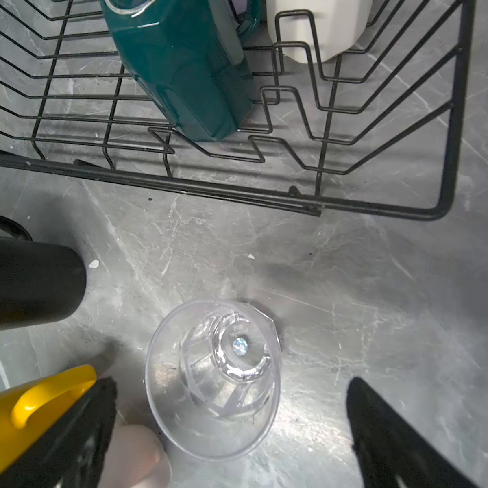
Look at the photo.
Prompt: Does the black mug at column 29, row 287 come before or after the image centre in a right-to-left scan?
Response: after

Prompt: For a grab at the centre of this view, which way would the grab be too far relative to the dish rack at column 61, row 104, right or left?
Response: right

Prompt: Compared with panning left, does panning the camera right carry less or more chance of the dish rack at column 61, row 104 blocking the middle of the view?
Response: less

